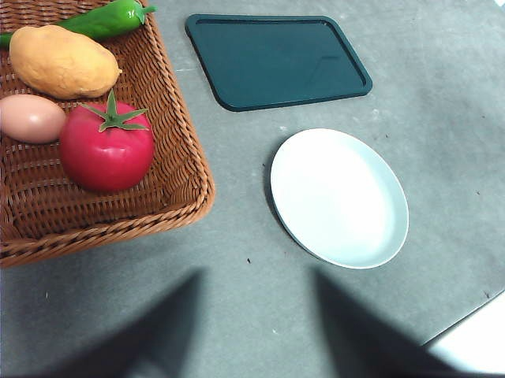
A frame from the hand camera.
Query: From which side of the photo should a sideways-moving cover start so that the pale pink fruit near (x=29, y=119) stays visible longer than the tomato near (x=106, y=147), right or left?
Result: right
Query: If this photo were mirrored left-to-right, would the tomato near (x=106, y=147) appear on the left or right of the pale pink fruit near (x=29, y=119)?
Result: left
